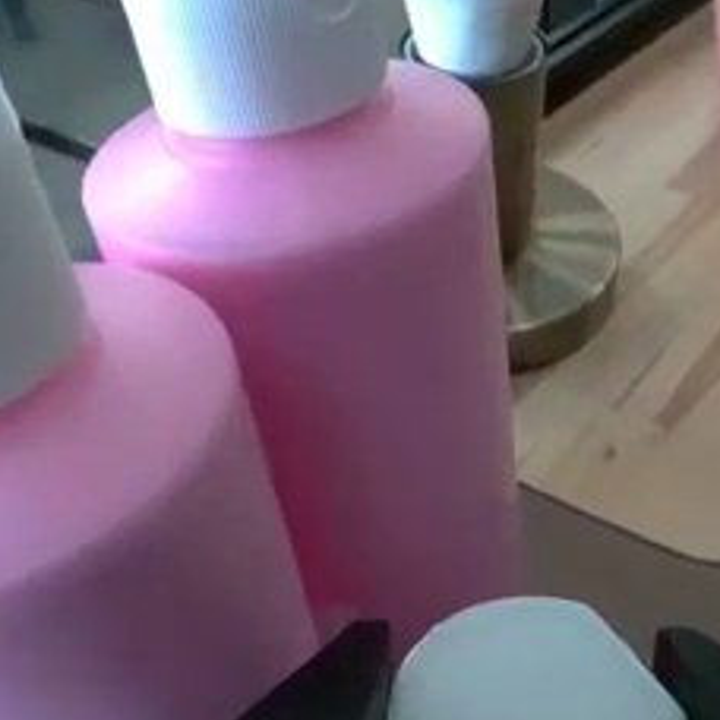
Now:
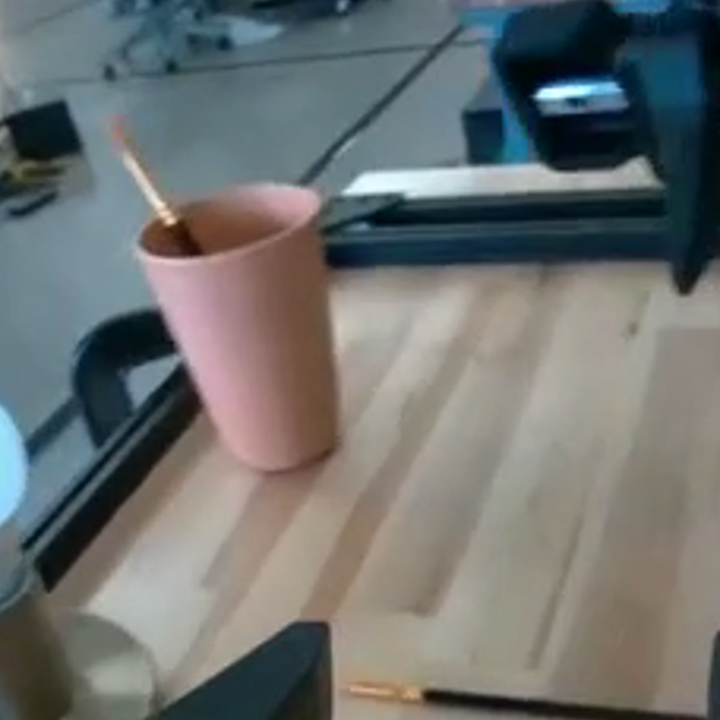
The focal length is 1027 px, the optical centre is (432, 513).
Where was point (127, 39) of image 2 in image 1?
out of view
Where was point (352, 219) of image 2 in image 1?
out of view
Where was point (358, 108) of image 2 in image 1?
out of view
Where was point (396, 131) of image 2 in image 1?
out of view
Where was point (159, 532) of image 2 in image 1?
[622, 125]
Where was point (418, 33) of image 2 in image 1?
out of view
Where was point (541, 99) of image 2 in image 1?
out of view
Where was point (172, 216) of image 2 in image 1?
out of view
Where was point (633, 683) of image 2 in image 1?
out of view
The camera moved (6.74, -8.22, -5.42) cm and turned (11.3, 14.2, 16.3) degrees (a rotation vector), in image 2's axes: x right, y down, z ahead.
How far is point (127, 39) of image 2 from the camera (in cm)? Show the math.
Same point in image 1: out of view, so can't triangulate
Estimated depth: about 488.4 cm
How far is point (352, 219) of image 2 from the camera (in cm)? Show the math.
Same point in image 1: out of view, so can't triangulate
Estimated depth: about 73.0 cm
